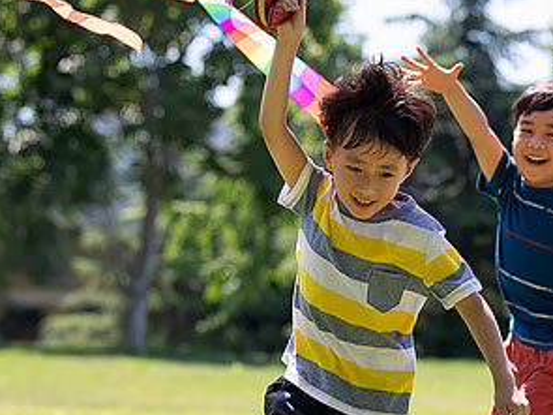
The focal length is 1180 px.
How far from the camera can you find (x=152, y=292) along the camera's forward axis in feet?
144

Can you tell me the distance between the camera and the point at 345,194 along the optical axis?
3.58m

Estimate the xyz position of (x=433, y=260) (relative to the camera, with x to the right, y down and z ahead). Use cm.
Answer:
(48, 16, 356)

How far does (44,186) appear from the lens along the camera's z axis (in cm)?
3168

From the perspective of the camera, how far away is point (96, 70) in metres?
30.3

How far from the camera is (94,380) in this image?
1841 cm

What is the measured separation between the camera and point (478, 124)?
4.45 meters

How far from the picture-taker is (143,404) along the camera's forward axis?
14031mm

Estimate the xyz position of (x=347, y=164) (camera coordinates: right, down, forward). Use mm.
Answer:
(214, -129, 3537)

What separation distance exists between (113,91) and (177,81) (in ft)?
7.00

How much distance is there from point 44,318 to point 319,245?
5628 cm

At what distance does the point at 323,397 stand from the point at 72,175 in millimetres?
28098

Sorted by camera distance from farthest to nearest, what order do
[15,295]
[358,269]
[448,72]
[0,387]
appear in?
[15,295] → [0,387] → [448,72] → [358,269]

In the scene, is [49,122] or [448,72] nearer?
[448,72]

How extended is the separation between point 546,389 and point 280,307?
3494cm

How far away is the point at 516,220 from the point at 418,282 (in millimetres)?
1085

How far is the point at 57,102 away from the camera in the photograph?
3088cm

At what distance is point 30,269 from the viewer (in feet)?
157

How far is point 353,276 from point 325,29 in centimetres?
2753

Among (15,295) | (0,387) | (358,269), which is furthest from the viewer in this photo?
(15,295)

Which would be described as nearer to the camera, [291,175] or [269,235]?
[291,175]

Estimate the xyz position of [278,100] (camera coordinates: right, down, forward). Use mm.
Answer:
(8, -327, 3661)

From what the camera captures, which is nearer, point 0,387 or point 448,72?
point 448,72
